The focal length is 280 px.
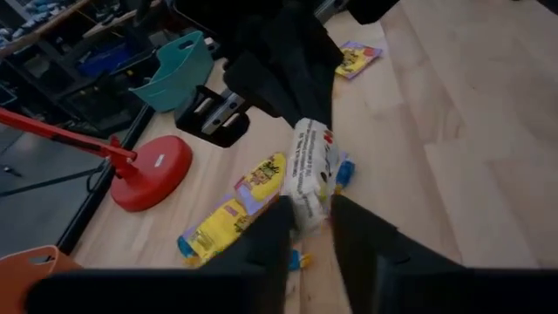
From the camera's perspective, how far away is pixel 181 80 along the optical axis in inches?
22.79

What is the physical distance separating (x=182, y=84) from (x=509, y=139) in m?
0.547

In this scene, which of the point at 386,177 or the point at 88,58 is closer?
the point at 386,177

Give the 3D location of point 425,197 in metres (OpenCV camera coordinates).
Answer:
(0.139, 0.037, 0.272)

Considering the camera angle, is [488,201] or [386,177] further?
[386,177]

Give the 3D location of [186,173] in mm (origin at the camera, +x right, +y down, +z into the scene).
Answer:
(-153, 22, 456)

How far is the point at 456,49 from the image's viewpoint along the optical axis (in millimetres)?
392

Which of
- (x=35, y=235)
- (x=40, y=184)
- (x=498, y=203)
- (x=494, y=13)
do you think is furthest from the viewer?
(x=40, y=184)

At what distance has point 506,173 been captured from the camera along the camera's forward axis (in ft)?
0.836

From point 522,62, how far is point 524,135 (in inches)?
4.74

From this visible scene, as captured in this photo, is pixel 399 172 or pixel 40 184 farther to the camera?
pixel 40 184

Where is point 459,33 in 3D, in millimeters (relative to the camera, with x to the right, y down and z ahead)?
(263, -186, 413)

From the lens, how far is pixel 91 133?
297.2 centimetres

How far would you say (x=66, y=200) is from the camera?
2.292 metres

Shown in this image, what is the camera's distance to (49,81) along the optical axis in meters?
3.126

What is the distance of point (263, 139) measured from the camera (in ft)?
1.426

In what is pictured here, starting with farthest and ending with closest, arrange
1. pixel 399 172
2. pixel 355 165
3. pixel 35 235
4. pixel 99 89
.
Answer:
1. pixel 99 89
2. pixel 35 235
3. pixel 355 165
4. pixel 399 172

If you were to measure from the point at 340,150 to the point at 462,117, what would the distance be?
0.141 m

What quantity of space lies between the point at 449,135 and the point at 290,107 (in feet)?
0.750

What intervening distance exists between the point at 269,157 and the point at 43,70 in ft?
12.846

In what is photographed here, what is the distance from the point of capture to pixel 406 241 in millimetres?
69

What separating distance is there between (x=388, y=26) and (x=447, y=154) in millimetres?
318

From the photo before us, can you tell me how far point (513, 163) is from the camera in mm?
259
